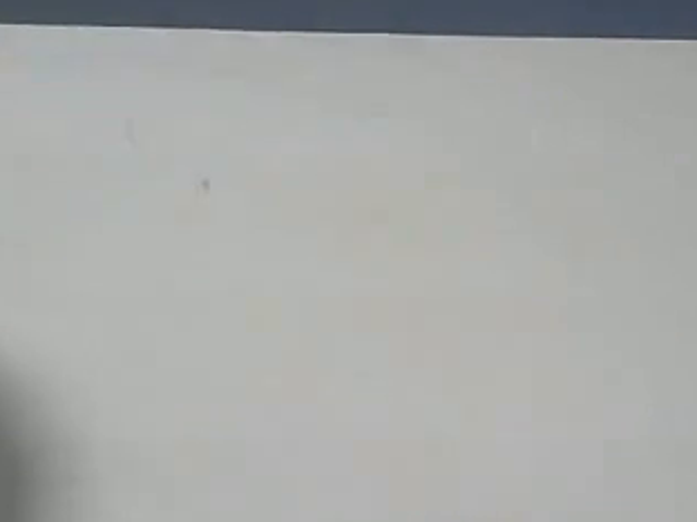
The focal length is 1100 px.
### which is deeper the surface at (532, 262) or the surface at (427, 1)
the surface at (427, 1)

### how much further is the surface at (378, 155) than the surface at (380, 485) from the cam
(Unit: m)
about 0.180m

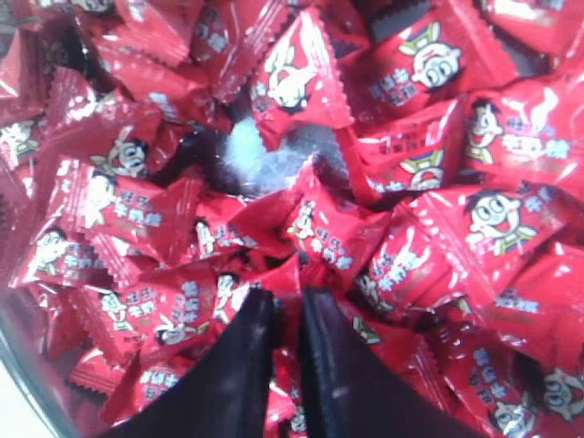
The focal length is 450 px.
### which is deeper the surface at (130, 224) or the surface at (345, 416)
the surface at (130, 224)

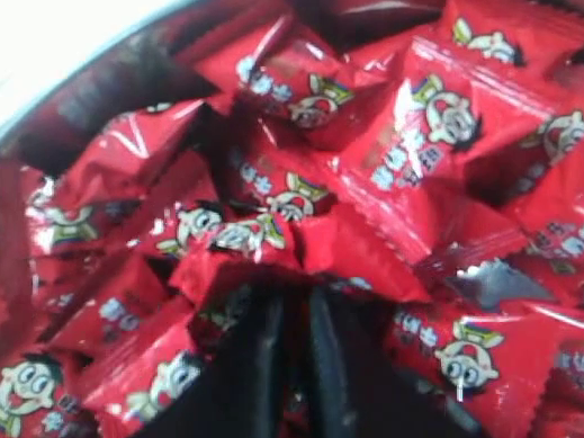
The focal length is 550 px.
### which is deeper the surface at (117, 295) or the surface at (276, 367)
the surface at (117, 295)

